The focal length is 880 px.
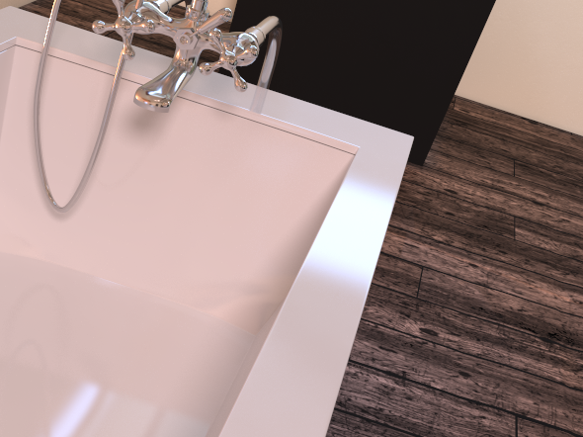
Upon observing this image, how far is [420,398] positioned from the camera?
6.82 ft

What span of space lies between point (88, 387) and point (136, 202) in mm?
387

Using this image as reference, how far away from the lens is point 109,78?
61.8 inches

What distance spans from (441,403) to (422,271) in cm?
65

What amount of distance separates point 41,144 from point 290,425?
96cm

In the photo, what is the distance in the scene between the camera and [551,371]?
234 centimetres

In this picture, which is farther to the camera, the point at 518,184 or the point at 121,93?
the point at 518,184

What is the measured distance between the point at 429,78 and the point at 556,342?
1.20 m

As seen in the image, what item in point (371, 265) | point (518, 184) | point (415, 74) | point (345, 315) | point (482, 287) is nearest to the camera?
point (345, 315)

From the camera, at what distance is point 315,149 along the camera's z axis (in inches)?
60.8

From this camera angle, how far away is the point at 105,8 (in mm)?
4156

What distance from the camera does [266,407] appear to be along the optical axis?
846 mm

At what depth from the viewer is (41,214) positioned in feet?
5.39

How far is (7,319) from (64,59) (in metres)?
0.46

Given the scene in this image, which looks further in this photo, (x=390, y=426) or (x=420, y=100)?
(x=420, y=100)

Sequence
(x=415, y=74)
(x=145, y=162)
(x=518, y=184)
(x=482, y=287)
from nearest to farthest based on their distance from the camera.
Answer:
1. (x=145, y=162)
2. (x=482, y=287)
3. (x=415, y=74)
4. (x=518, y=184)

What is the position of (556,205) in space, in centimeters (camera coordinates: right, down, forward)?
(104, -5, 345)

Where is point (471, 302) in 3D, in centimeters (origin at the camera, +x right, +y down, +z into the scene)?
(53, 25, 257)

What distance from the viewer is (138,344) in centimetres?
150

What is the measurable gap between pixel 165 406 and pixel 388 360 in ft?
3.06

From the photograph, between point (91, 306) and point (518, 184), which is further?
point (518, 184)

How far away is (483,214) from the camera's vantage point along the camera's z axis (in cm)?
318

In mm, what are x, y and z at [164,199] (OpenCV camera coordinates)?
(-230, -34, 1609)
